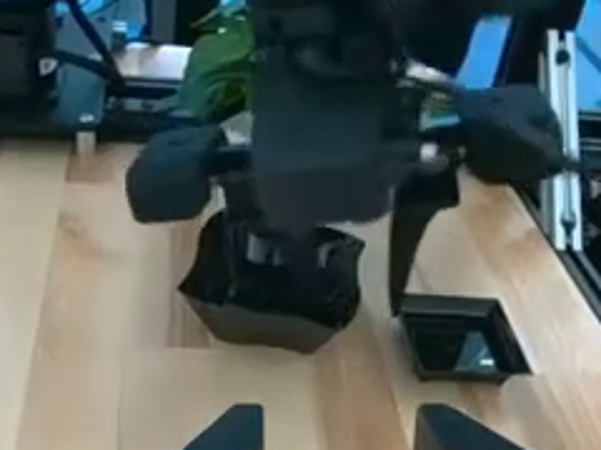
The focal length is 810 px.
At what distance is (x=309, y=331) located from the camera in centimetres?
40.7

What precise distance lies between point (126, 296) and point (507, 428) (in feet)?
0.689

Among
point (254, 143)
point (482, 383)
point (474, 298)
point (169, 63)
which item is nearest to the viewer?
point (254, 143)

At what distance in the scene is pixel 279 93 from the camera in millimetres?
314

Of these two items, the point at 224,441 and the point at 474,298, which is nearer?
the point at 224,441

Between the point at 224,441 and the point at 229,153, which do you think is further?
the point at 229,153

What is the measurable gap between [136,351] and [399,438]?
0.448 ft

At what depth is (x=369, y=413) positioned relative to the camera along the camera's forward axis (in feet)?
1.271

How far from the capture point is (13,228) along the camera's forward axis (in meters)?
0.475

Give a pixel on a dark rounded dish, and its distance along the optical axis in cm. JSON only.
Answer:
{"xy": [271, 278], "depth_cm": 39.7}

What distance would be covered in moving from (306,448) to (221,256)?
0.102m

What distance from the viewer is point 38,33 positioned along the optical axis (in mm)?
545

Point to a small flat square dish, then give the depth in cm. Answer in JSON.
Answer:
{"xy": [469, 343], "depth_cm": 43.5}

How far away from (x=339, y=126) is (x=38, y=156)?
0.315 metres

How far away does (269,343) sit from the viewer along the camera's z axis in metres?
0.416

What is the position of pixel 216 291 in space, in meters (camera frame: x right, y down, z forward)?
(-0.042, 0.034, 0.405)

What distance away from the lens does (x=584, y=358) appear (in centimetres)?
45.0

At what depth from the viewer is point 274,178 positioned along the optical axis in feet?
0.974

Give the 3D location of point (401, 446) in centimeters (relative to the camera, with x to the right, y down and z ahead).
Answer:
(4.7, 10.4, 37.3)
